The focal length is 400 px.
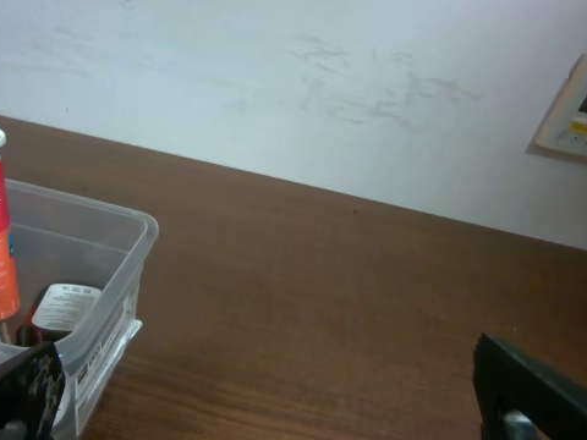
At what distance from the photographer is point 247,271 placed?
0.40 meters

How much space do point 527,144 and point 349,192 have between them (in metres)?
0.25

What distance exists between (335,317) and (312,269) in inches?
2.82

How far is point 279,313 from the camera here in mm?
359

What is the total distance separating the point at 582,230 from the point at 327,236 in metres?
0.43

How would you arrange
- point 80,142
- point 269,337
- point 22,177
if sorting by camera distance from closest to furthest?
point 269,337
point 22,177
point 80,142

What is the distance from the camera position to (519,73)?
1.791 feet

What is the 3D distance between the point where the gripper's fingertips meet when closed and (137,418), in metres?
0.19

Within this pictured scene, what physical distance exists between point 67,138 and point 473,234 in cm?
62.8

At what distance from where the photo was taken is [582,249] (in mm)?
670

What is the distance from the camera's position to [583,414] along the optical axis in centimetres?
6.5

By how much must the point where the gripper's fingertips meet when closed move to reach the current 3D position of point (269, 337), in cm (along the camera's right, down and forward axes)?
(-1.0, 6.3, 23.4)

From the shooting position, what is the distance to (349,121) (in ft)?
1.90

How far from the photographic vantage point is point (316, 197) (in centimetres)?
59.5

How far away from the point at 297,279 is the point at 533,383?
33.9 cm

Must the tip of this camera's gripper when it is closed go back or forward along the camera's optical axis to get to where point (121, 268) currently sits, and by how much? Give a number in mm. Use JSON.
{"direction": "forward", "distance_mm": 119}

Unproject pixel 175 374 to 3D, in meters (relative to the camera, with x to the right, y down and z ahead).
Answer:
(-0.084, 0.110, 0.273)

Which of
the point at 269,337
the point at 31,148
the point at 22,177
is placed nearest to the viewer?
the point at 269,337

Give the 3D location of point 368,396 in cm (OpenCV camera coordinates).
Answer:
(5.6, 13.3, 30.5)

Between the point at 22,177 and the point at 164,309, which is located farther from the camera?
the point at 22,177

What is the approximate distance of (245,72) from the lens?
551mm

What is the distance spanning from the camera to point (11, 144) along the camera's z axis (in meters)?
0.51

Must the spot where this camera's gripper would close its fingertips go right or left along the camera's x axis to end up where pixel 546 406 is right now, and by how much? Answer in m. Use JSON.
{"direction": "right", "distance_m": 0.053}

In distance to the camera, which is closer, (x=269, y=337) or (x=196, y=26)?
(x=269, y=337)

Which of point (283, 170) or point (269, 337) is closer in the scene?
point (269, 337)

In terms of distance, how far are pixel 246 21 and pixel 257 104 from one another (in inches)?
4.33

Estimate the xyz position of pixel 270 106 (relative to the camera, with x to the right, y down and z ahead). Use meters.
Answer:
(-0.034, -0.163, 0.573)
